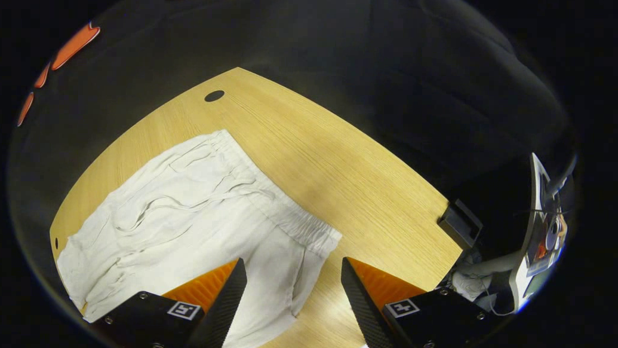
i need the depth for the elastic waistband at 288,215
22.6 centimeters

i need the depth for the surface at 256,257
19.2 centimeters

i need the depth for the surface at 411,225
23.7 centimeters

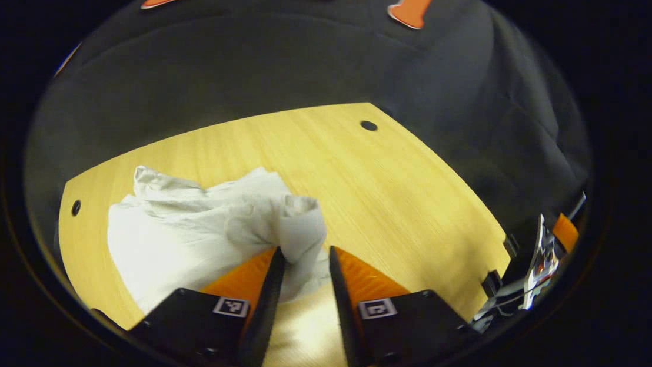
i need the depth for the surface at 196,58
20.9 centimeters

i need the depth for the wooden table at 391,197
41.3 centimeters

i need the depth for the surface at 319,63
37.5 centimeters

